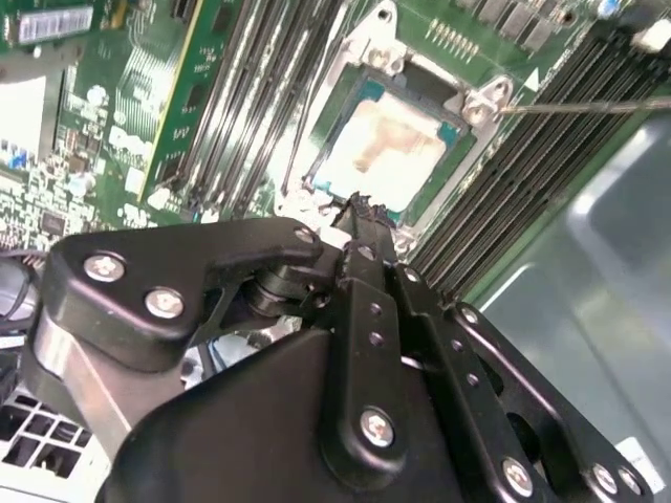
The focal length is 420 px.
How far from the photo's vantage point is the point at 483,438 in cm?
7.0

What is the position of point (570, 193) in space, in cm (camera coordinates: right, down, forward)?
(11.2, -2.7, 19.4)

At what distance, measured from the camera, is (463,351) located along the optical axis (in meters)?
0.09

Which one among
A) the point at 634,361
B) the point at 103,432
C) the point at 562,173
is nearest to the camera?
the point at 103,432

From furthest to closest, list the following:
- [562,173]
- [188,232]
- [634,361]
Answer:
[562,173] → [634,361] → [188,232]

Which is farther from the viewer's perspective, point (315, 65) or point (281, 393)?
point (315, 65)

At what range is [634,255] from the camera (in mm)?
159

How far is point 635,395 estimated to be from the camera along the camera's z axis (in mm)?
136

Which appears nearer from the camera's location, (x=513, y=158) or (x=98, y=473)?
(x=513, y=158)

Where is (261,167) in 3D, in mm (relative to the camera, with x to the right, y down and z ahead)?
(-33, -38, 191)

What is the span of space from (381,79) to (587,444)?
140 mm

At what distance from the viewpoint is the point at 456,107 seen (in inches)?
6.78

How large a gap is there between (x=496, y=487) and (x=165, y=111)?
145mm

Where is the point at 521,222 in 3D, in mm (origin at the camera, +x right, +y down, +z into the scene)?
(91, -13, 201)

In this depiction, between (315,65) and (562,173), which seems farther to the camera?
(562,173)

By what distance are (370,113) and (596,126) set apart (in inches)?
3.79

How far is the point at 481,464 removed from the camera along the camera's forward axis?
0.07 meters

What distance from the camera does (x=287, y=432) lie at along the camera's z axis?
6.2 cm

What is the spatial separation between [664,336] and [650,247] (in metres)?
0.04

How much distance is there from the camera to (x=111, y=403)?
60 millimetres

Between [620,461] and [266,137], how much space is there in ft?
0.53

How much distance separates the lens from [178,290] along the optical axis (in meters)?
0.07

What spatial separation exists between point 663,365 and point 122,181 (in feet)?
0.75
